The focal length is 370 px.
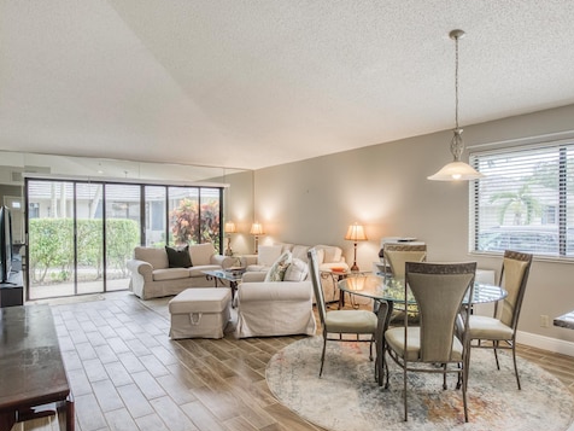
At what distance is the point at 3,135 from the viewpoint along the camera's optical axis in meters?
5.36

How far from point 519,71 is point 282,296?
10.1 feet

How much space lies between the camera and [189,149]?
659cm

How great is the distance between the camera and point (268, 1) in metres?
2.95

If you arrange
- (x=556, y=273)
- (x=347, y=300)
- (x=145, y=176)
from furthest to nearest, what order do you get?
(x=145, y=176)
(x=347, y=300)
(x=556, y=273)

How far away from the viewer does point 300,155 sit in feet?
21.9

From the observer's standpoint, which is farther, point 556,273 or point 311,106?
point 311,106

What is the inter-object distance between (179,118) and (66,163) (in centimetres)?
242

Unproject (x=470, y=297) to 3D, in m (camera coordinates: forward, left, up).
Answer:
(2.38, -1.20, -0.54)

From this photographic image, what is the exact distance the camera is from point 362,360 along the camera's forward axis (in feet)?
11.3

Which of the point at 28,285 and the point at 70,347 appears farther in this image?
the point at 28,285

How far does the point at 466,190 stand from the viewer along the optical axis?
172 inches

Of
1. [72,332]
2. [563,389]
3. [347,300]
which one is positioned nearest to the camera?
[563,389]

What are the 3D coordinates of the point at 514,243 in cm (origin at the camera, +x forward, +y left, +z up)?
(407, -253, -31)

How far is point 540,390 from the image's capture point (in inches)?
110

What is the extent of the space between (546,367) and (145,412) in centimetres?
340

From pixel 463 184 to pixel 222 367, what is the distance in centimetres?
338

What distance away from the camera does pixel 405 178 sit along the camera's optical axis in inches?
199

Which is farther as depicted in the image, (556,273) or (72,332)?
(72,332)

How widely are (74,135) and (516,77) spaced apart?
5712 millimetres

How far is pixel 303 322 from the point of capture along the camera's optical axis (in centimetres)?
419

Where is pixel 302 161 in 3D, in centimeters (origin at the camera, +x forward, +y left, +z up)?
(694, -29, 100)

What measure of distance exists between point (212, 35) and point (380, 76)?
1660 millimetres
